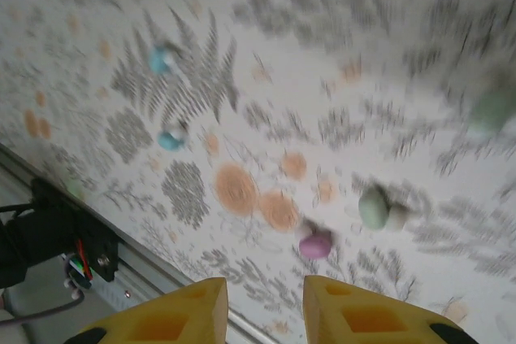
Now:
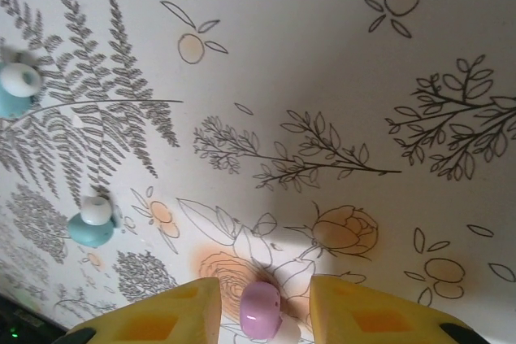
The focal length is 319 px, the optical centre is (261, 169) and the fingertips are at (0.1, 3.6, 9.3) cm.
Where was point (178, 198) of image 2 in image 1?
[224, 135]
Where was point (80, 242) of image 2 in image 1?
[162, 146]
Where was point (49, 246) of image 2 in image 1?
[123, 150]
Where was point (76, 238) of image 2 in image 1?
[162, 143]
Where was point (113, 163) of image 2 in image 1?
[197, 111]
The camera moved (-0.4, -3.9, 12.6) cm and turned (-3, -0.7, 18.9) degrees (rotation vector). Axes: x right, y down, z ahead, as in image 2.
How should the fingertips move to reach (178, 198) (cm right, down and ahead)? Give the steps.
Match in image 1: (224, 135)
Lens distortion: small
Without the rotation = (224, 135) rotated by (3, 0.7, -18.9) degrees = (216, 132)
Disparity in y = 132 − 198 = -66 px
Pixels from centre = 132 − 169 = -37 px
Depth = (focal length × move down − pixels from centre × move ahead) / disparity = (319 × (-3.9) − (-37) × 12.6) / (-66) = (-1244.1 − (-466.2)) / (-66) = -777.9 / (-66) = 11.8 cm
Right of the camera = (x − centre x) × depth / focal length = (178 − 261) × 11.8 / 319 = -3.1 cm
Down from the camera = (y − centre y) × depth / focal length = (198 − 169) × 11.8 / 319 = 1.1 cm
Offset = (right, down, depth) − fingertips = (-3.1, 1.1, 11.8) − (0.1, 3.6, 9.3) = (-3.2, -2.5, 2.5) cm
Is that point where the fingertips would close? no
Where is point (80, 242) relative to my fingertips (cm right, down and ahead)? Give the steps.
Match in image 1: (162, 146)
Lens distortion: small
Without the rotation = (162, 146) rotated by (3, 0.7, -18.9) degrees = (161, 162)
Disparity in x = 161 − 80 = 81 px
Pixels from centre = 161 − 261 = -100 px
Depth = (focal length × move right − pixels from centre × move ahead) / disparity = (319 × (-0.4) − (-100) × 12.6) / 81 = (-127.6 − (-1260)) / 81 = 1132.4 / 81 = 14.0 cm
Right of the camera ≈ -8.1 cm
Down from the camera ≈ 3.2 cm
Offset = (right, down, depth) − fingertips = (-8.1, 3.2, 14.0) − (0.1, 3.6, 9.3) = (-8.2, -0.4, 4.7) cm
Is that point where the fingertips would close? no
